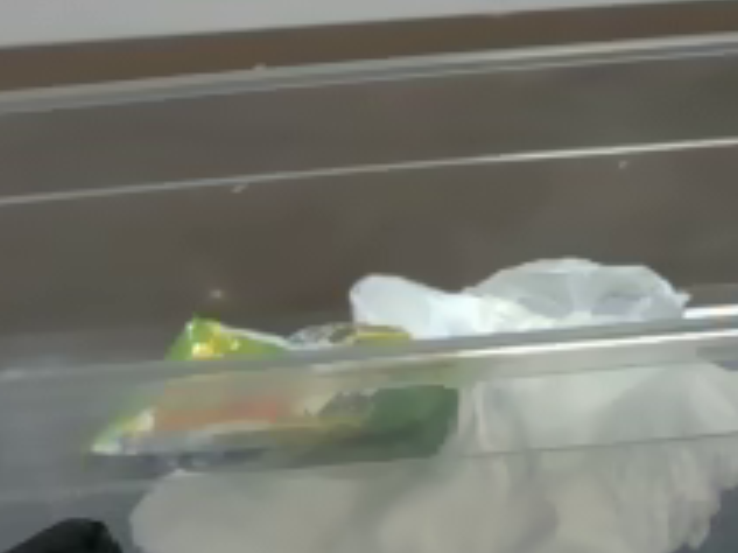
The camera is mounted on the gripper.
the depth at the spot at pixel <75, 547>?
10 cm
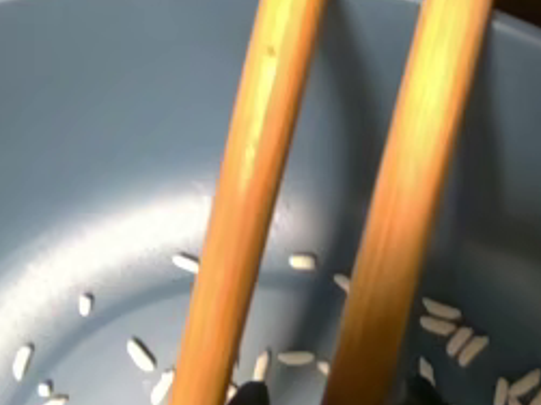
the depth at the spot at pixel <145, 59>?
10 cm
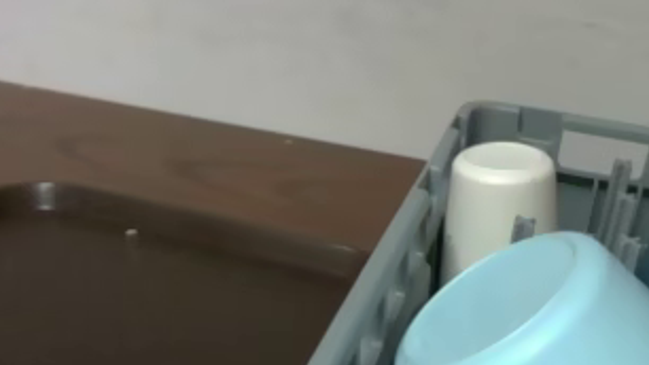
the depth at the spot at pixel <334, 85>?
65 cm
